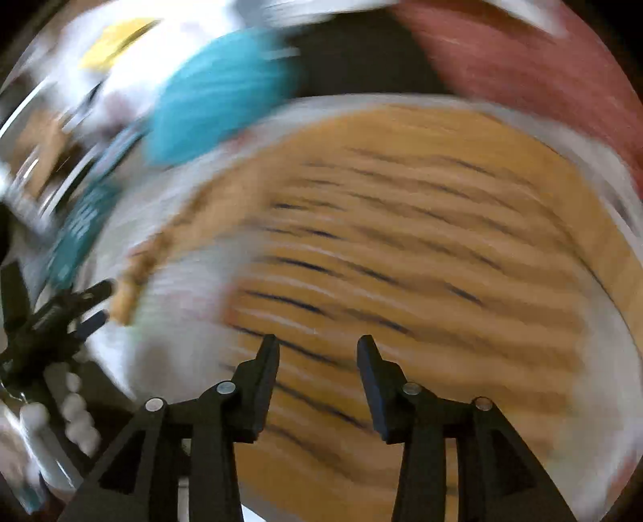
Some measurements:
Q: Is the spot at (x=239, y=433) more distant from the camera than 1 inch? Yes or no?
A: yes
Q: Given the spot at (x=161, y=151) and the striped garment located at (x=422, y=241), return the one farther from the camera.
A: the spot at (x=161, y=151)
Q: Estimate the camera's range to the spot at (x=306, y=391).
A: approx. 20.2 centimetres
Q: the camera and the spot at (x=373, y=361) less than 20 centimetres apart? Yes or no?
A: yes
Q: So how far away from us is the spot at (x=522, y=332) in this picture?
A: approx. 16.0 centimetres
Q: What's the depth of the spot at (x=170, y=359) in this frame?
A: approx. 26.7 centimetres
